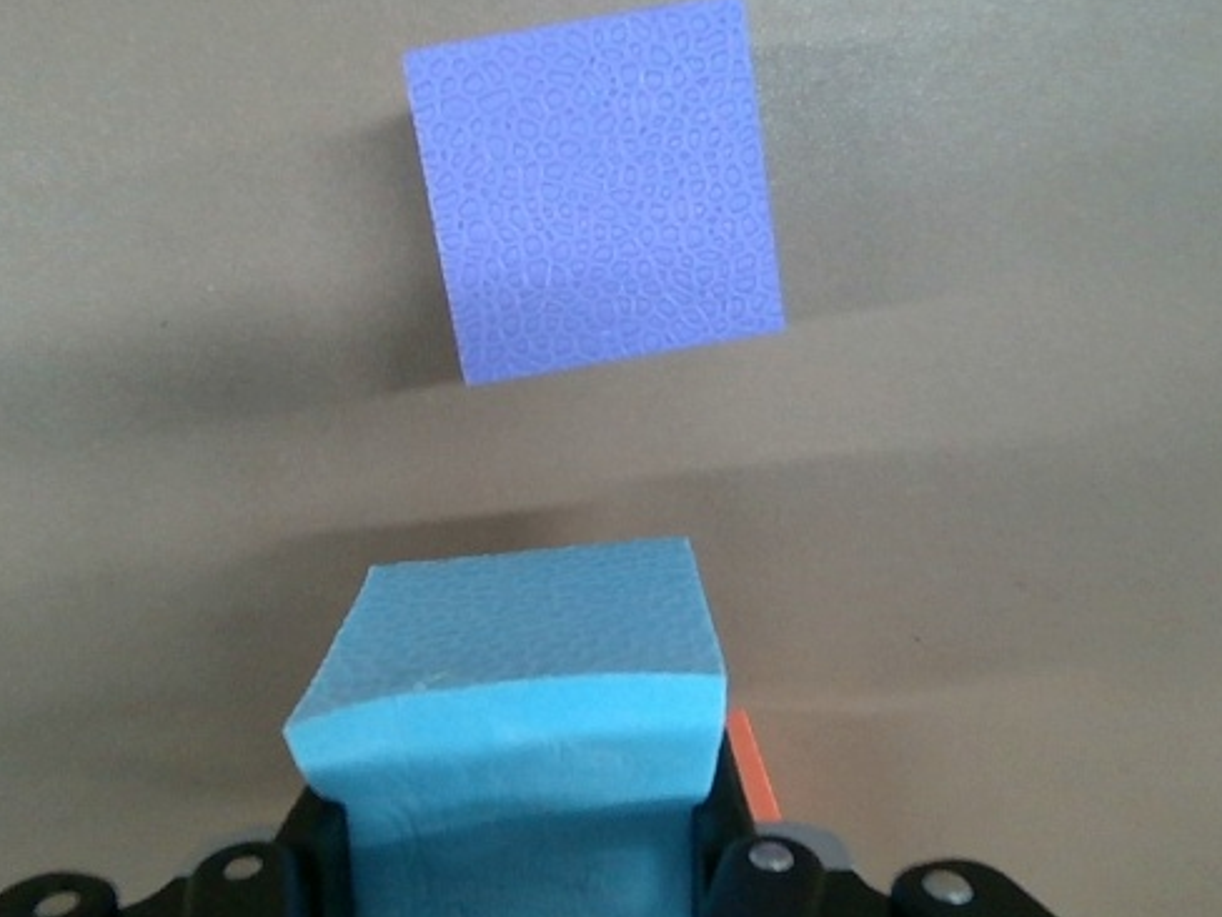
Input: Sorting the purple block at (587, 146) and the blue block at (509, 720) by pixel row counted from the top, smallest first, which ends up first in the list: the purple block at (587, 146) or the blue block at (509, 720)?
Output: The purple block.
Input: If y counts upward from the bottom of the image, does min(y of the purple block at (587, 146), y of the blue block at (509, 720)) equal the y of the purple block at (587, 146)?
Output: No.
